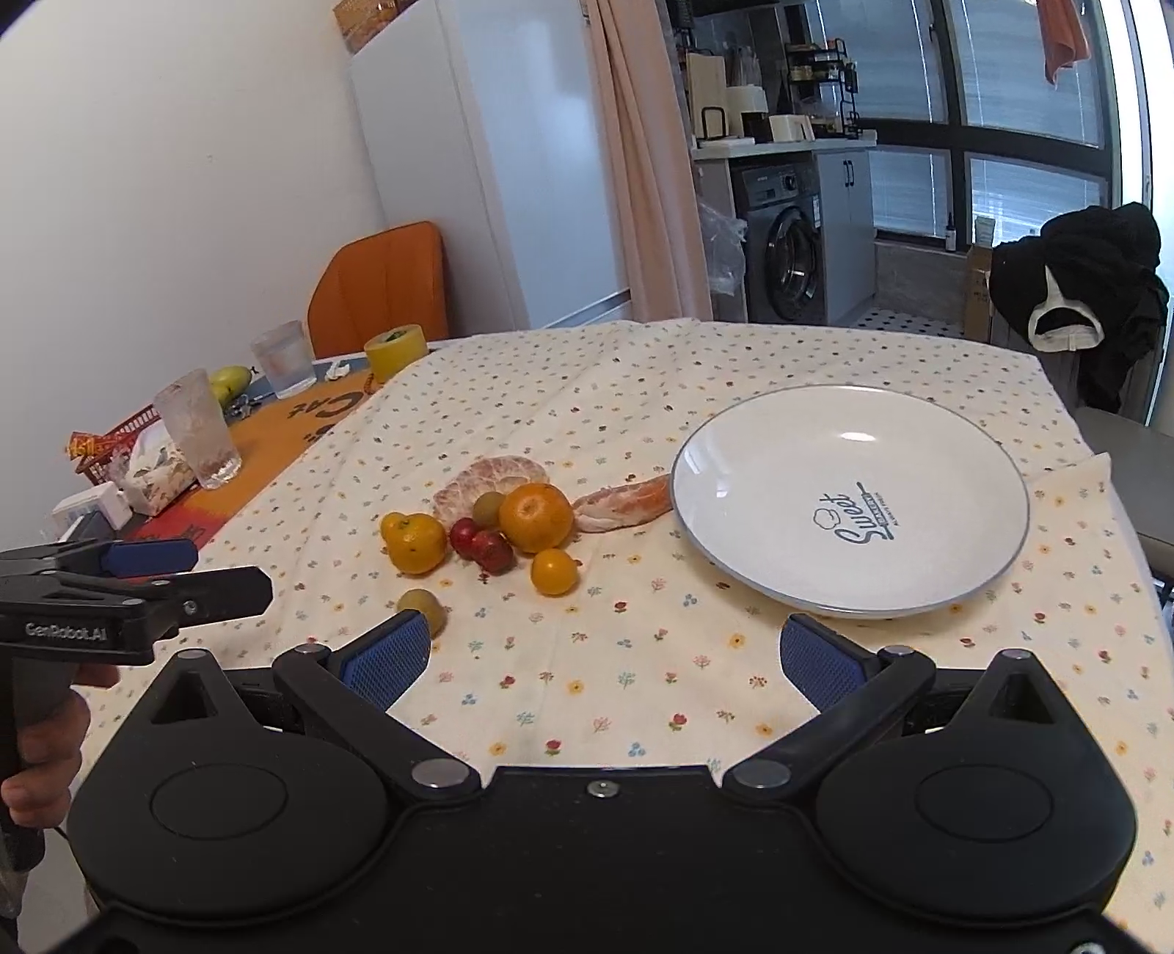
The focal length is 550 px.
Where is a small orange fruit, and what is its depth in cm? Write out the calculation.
Pixel: (552, 571)
Edge pixels: (530, 572), (577, 572)
Size in pixels = 577 - 530 = 47 px
Physical size ≈ 2.6 cm
Distance from the camera = focal length × physical size / size in pixels = 550 × 2.6 / 47 = 30.4 cm
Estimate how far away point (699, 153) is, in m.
1.401
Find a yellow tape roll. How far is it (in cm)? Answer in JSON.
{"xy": [393, 349], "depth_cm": 63.5}
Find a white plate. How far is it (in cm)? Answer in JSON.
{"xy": [845, 501], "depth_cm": 30.9}
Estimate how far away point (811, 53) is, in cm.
193.0
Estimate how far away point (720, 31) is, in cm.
192.3
